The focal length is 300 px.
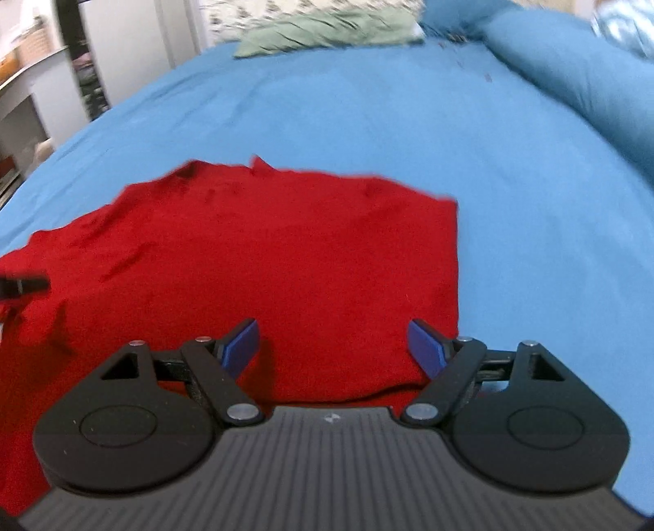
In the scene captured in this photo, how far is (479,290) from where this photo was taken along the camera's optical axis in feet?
0.488

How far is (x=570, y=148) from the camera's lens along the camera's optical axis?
269 mm

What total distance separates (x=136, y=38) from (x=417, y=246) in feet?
4.472

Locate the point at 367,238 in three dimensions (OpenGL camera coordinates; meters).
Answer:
(0.020, 0.012, -0.182)

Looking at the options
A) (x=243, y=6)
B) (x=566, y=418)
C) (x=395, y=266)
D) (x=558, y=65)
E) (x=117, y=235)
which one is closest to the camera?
(x=566, y=418)

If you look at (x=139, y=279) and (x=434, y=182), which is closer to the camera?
(x=139, y=279)

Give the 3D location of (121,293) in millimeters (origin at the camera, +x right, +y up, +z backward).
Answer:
(-137, -23, -163)

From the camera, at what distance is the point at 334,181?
9.20 inches

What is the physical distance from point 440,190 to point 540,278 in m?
0.104

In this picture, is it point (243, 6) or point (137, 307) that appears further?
point (243, 6)

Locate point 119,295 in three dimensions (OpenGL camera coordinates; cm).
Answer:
(-13.8, -2.4, -16.1)

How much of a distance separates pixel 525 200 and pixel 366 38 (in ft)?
2.982

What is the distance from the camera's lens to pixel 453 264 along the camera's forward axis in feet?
0.535

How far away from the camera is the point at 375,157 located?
0.879ft

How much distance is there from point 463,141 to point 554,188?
0.363 feet

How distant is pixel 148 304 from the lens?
0.157m

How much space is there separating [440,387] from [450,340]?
0.034 meters

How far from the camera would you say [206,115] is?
1.500 ft

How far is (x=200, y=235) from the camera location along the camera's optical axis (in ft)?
0.652

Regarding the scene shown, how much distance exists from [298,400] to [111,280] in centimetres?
16.1

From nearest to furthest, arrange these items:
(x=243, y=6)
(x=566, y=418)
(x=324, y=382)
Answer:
(x=566, y=418), (x=324, y=382), (x=243, y=6)

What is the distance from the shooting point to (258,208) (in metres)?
0.218

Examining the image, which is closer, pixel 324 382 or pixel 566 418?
pixel 566 418
